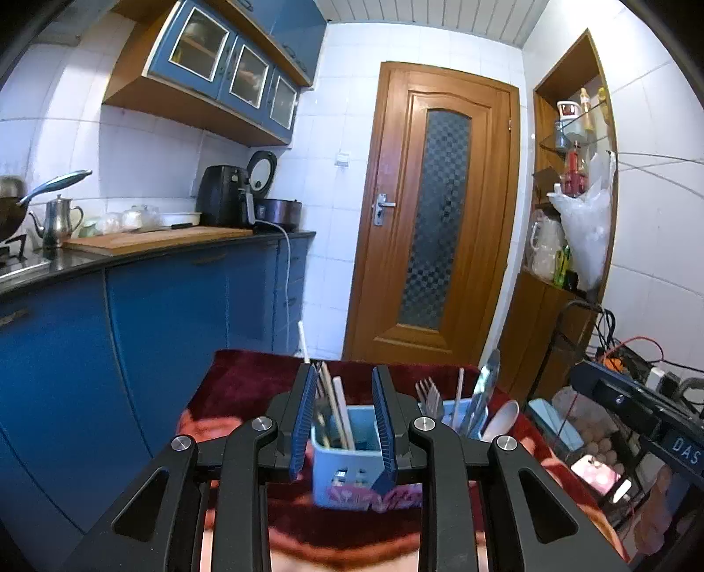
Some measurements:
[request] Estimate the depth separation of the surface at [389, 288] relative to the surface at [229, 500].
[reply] 148 cm
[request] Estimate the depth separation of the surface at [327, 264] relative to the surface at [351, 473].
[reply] 139 cm
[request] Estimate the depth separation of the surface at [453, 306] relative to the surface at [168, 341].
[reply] 85 cm
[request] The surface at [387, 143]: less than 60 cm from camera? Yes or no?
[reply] No
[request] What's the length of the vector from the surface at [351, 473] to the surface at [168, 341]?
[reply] 65 cm
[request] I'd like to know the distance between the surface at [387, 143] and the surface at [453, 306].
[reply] 100 cm
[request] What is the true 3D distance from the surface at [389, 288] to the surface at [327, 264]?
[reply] 39 cm
